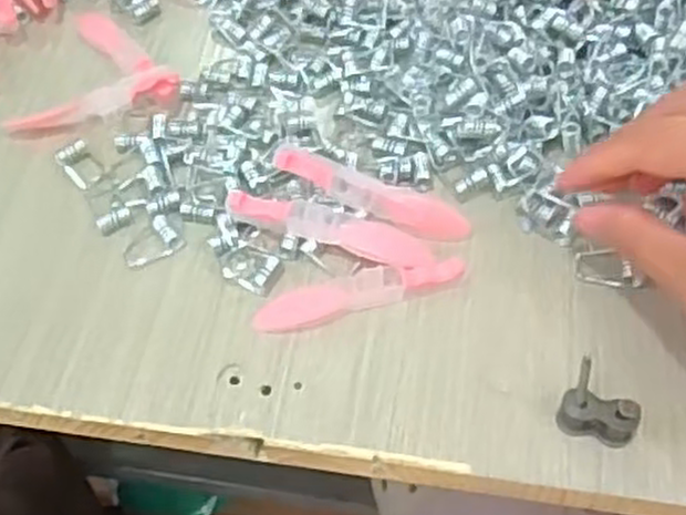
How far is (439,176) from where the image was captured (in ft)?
1.137

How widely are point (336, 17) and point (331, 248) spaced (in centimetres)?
12.6

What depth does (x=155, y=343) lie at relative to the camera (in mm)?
311

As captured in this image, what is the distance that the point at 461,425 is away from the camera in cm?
29.0

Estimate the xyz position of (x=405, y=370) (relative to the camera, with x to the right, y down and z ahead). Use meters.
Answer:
(0.022, 0.039, 0.302)

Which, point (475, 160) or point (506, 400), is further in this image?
point (475, 160)

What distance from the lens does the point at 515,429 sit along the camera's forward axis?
0.288 m

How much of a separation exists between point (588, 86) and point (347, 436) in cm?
17.3

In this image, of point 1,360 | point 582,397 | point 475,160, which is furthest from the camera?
point 475,160

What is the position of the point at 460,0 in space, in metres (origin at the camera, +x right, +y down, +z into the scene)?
(0.052, -0.113, 0.383)

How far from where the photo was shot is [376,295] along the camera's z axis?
0.313 m

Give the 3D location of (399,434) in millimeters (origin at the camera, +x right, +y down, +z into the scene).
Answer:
(19, 59, 288)

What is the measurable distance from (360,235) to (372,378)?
0.055m

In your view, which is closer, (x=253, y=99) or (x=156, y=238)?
(x=156, y=238)

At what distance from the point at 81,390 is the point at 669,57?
0.257m

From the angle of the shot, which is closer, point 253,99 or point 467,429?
point 467,429

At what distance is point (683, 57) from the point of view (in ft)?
1.132

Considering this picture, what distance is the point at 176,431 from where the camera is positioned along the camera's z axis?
29.1 centimetres

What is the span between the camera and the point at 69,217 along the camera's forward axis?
0.344 meters

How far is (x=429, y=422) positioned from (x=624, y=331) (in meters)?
0.077

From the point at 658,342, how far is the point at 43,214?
0.240 meters

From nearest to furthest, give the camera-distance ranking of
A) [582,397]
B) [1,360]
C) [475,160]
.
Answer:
[582,397] → [1,360] → [475,160]

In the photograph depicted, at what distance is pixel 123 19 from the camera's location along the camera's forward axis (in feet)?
1.328
